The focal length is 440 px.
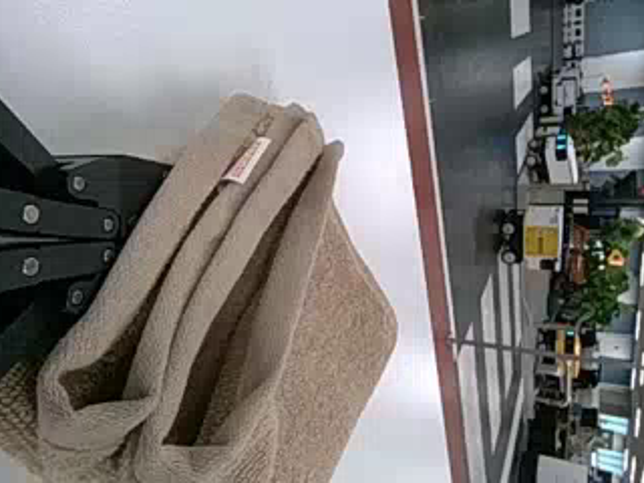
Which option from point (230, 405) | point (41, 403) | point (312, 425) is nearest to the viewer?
point (41, 403)

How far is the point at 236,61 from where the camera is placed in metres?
0.25

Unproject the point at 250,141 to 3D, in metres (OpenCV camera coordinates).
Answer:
(-0.031, -0.044, 0.196)

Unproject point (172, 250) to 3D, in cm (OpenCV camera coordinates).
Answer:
(-5.4, 0.3, 16.2)

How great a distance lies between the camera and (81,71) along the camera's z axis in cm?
19.0

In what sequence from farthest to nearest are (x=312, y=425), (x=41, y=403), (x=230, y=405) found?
(x=312, y=425) → (x=230, y=405) → (x=41, y=403)

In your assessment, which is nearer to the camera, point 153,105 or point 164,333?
point 164,333

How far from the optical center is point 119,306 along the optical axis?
14.9 centimetres

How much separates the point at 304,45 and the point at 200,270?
19.2cm

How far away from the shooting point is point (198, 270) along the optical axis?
6.56 inches

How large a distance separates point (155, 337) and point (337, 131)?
221 millimetres

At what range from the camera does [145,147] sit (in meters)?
0.21

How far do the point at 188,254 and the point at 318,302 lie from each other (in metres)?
0.11

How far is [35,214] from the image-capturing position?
0.13m

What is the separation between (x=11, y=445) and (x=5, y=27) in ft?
0.49

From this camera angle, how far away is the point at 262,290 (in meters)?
0.20

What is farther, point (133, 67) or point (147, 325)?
point (133, 67)

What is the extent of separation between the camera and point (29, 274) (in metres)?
0.13

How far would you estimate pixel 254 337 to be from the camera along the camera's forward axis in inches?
7.40

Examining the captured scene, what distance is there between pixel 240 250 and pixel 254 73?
0.432 feet

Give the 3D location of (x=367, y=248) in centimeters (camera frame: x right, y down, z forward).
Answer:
(4.0, 0.6, 37.4)

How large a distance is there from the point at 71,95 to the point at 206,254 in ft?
0.30

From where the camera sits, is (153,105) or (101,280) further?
(153,105)
